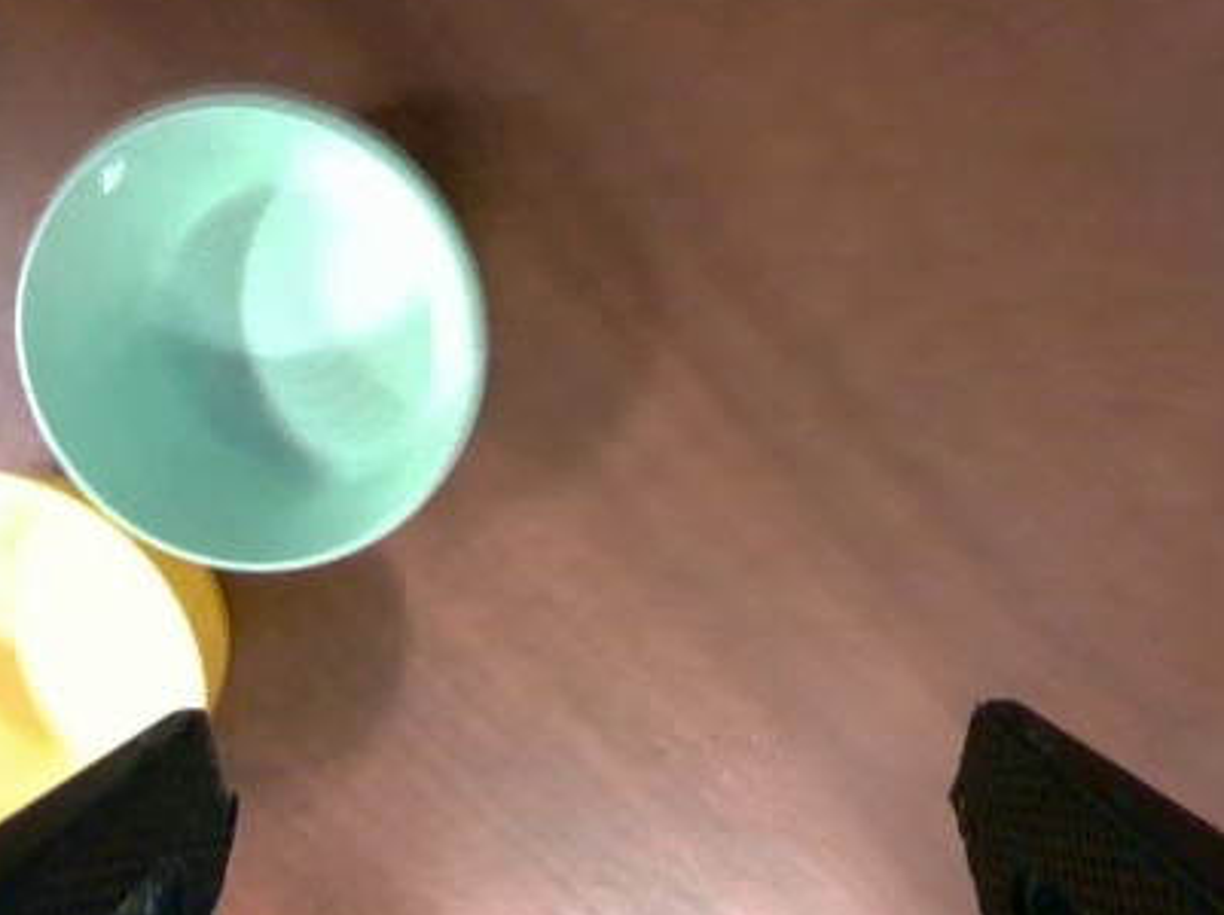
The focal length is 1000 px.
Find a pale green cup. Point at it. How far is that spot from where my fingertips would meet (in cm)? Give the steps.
Where the fingertips would meet: at (593, 759), depth ≈ 9.5 cm
Pale green cup: at (251, 315), depth ≈ 30.4 cm
Ahead = object depth - fingertip depth = 30.4 - 9.5 = 20.9 cm
Right of the fingertips ≈ -10.7 cm
Down from the fingertips ≈ -6.2 cm
Total distance = sqrt(ahead^2 + right^2 + down^2) = sqrt(20.9^2 + (-10.7)^2 + (-6.2)^2) = 24.3 cm
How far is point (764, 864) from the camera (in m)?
0.327
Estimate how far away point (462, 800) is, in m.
0.327
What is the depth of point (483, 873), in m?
0.330
